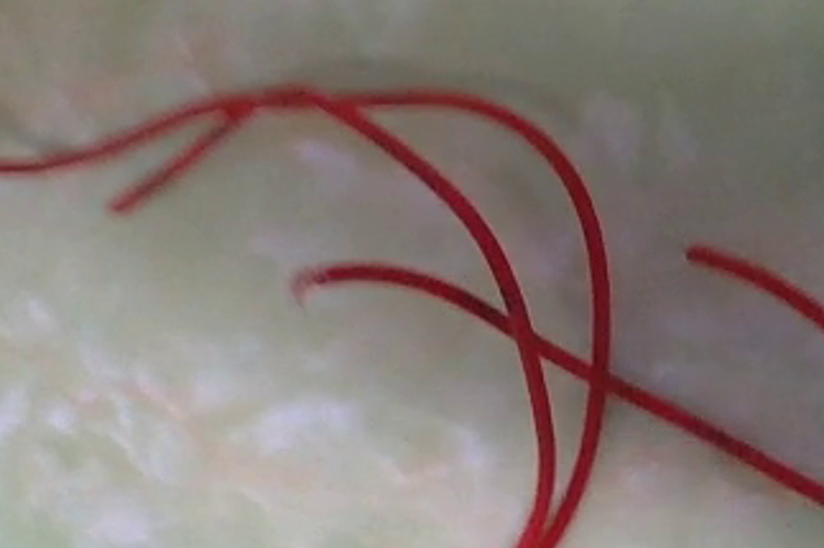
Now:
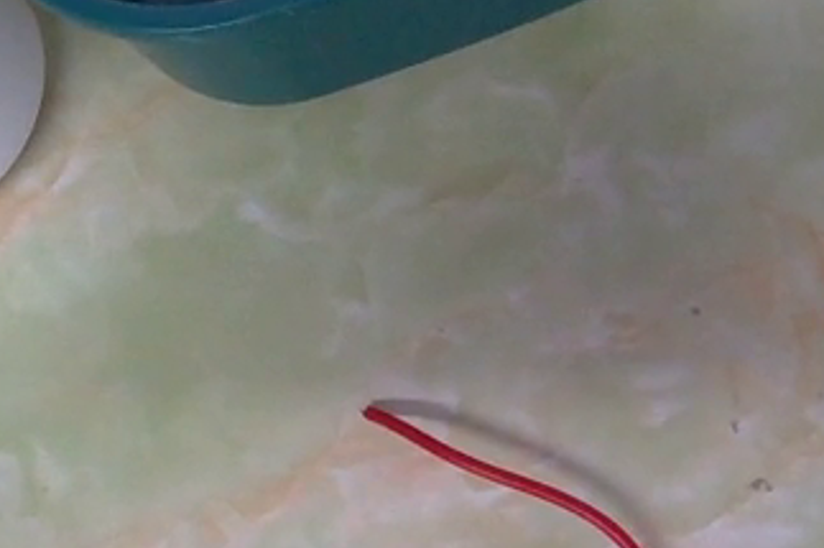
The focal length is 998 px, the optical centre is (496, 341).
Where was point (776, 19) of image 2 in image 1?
out of view
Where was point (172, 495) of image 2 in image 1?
out of view
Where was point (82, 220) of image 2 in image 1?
out of view
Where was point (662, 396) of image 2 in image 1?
out of view
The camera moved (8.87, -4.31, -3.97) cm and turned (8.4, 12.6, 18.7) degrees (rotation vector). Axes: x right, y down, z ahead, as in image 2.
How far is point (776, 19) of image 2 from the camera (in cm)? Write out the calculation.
Same point in image 1: out of view, so can't triangulate
Depth by eye ~ 24.1 cm
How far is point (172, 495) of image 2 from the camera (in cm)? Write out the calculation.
Same point in image 1: out of view, so can't triangulate
Depth by eye ~ 23.0 cm
